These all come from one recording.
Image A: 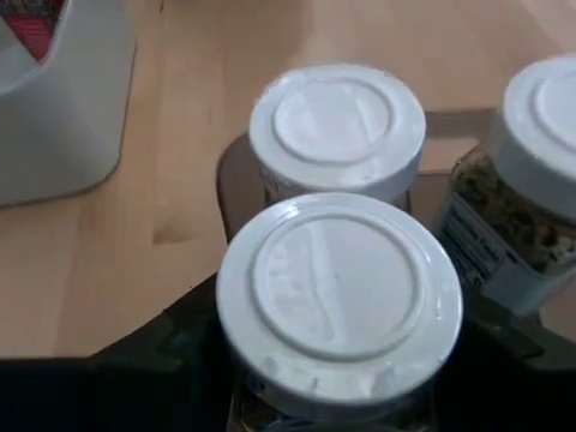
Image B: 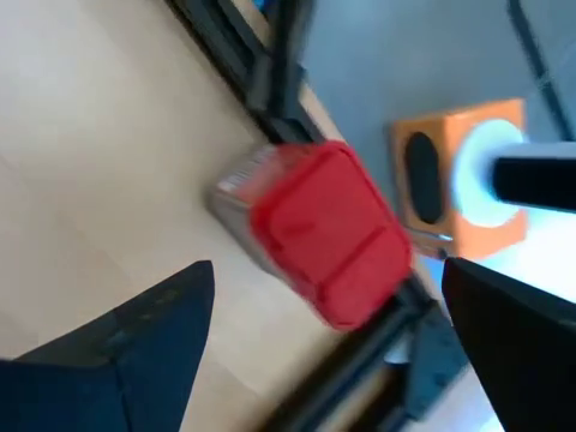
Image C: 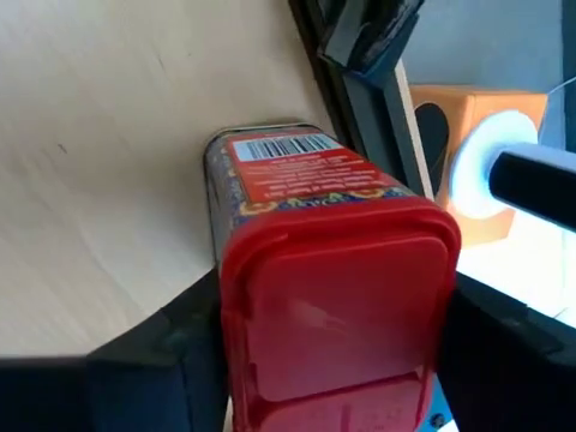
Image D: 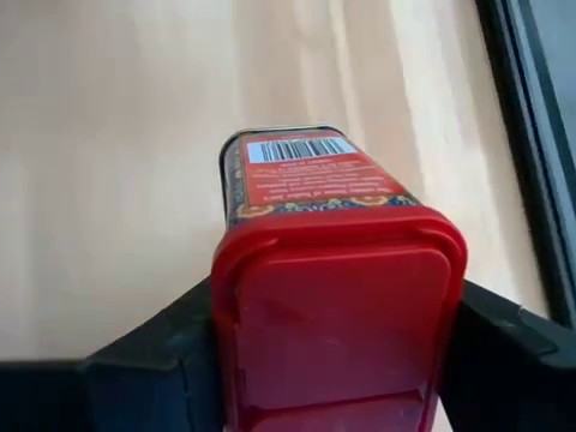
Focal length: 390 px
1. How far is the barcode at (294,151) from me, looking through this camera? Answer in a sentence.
The barcode at (294,151) sits 114 millimetres from the camera.
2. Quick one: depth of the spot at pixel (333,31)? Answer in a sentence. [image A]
The spot at pixel (333,31) is at a depth of 317 millimetres.
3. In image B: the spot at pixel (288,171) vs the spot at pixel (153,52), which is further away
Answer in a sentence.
Of the spot at pixel (288,171) and the spot at pixel (153,52), the one sitting further away is the spot at pixel (153,52).
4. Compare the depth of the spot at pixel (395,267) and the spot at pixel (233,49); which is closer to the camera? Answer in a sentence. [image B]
When the spot at pixel (395,267) and the spot at pixel (233,49) are compared by distance to the camera, the closer is the spot at pixel (395,267).
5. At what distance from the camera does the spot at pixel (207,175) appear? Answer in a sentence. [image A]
Along the camera's viewing axis, the spot at pixel (207,175) is 248 millimetres out.
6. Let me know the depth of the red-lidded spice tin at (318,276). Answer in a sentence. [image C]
The red-lidded spice tin at (318,276) has a depth from the camera of 72 millimetres.
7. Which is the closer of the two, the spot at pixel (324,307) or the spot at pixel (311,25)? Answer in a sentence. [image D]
Comparing the spot at pixel (324,307) with the spot at pixel (311,25), the nearer to the camera is the spot at pixel (324,307).
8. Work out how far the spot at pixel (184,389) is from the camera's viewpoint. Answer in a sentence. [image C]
The camera is separated from the spot at pixel (184,389) by 64 millimetres.
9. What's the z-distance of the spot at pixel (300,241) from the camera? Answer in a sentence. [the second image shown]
The image puts the spot at pixel (300,241) at a depth of 138 millimetres.
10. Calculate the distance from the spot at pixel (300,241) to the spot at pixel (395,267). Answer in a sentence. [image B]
As the crow flies, the spot at pixel (300,241) to the spot at pixel (395,267) is 44 millimetres.
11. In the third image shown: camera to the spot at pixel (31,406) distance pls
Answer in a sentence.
The image puts the spot at pixel (31,406) at a depth of 38 millimetres.
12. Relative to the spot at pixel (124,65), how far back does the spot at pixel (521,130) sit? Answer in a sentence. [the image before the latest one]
Compared with the spot at pixel (124,65), the spot at pixel (521,130) is farther from the lens by 894 millimetres.
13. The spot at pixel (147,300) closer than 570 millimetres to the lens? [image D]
yep
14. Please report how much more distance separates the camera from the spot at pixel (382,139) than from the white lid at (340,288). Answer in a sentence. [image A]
Along the optical axis, the spot at pixel (382,139) is offset behind the white lid at (340,288) by 26 millimetres.
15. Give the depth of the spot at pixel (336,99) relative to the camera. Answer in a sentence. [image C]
Relative to the camera, the spot at pixel (336,99) sits at a depth of 141 millimetres.
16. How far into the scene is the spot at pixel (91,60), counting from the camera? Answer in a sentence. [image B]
The depth of the spot at pixel (91,60) is 174 millimetres.
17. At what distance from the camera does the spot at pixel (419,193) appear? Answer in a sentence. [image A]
The depth of the spot at pixel (419,193) is 222 millimetres.
